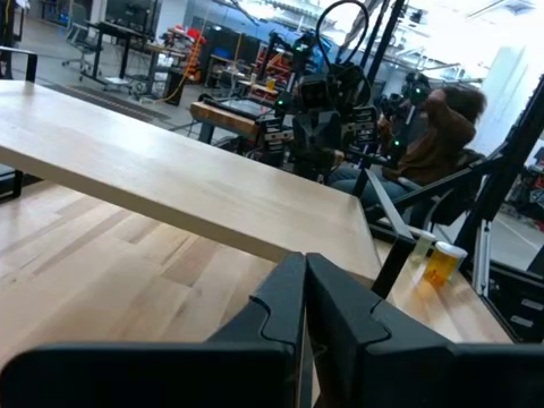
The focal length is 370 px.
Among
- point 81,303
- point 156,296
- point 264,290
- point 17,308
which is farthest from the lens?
point 156,296

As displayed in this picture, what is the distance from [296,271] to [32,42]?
6.145m

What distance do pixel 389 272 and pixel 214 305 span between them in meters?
0.225

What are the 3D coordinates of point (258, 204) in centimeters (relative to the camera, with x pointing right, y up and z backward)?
(-1.0, 0.0, -28.4)

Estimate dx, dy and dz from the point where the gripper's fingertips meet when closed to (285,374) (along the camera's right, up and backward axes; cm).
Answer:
(-1.0, 0.4, 7.5)

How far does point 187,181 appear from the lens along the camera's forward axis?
28.2 centimetres

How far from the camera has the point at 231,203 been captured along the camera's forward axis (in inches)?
10.56

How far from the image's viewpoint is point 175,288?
16.02 inches

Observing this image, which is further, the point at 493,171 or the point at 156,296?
the point at 493,171

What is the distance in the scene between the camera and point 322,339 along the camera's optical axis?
0.269 ft

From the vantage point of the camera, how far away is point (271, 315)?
0.067 m

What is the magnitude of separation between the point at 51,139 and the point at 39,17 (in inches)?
237.86

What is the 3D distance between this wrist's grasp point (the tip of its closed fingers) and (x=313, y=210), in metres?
0.210

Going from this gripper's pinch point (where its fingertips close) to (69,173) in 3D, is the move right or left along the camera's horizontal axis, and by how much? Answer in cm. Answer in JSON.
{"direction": "left", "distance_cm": 13.9}

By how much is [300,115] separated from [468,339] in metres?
0.425

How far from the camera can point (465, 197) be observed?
2.619 feet

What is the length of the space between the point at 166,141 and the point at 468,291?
583 millimetres

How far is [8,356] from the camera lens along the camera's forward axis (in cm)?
26.6

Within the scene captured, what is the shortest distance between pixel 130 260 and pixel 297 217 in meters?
0.239

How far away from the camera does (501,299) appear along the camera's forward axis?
2.438 feet

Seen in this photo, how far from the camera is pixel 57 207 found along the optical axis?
48.5 centimetres

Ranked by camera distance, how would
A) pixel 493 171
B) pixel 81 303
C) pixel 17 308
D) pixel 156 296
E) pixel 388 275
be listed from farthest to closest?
1. pixel 493 171
2. pixel 156 296
3. pixel 81 303
4. pixel 17 308
5. pixel 388 275

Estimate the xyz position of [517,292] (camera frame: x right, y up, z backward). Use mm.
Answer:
(503, -182, -737)

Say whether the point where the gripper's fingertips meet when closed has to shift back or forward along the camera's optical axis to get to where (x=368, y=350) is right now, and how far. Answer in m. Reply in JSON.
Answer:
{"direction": "back", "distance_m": 0.053}

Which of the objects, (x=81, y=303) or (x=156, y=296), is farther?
(x=156, y=296)

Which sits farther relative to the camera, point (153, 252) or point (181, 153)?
point (153, 252)

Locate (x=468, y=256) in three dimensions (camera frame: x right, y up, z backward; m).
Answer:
(0.392, -0.105, -0.722)
